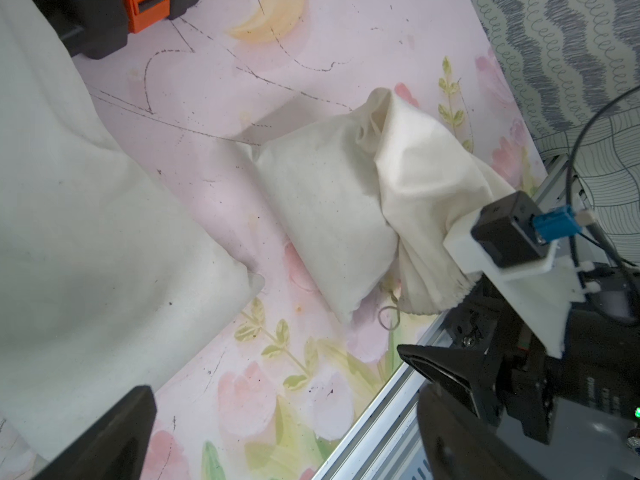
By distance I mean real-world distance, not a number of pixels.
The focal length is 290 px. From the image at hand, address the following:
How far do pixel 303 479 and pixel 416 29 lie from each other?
53.0 centimetres

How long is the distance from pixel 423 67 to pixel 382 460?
0.466 metres

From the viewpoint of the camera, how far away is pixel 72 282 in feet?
0.415

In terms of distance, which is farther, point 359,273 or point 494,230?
point 359,273

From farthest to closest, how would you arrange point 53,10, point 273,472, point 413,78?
point 413,78 → point 273,472 → point 53,10

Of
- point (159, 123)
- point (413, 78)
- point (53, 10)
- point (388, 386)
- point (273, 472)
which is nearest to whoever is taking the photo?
point (53, 10)

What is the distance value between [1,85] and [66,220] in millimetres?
57

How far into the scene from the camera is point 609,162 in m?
0.546

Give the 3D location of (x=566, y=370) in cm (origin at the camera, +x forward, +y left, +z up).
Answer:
(20.7, -15.6, -7.9)

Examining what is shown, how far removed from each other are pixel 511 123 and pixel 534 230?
40.1 cm

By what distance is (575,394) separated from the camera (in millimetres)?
206

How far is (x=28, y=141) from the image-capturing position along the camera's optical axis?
111 millimetres

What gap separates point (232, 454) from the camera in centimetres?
25.8

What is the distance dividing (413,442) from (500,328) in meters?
0.214

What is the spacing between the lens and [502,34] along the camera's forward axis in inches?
21.20

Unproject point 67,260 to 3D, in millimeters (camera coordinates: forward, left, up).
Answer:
(123, 120, -9)

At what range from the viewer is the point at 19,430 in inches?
5.64

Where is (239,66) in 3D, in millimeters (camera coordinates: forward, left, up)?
(283, 82, 165)

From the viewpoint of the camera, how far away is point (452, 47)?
447mm

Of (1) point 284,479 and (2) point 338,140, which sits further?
(1) point 284,479

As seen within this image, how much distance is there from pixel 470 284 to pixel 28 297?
270mm

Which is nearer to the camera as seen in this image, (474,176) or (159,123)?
(474,176)

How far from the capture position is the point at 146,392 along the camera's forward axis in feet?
0.284
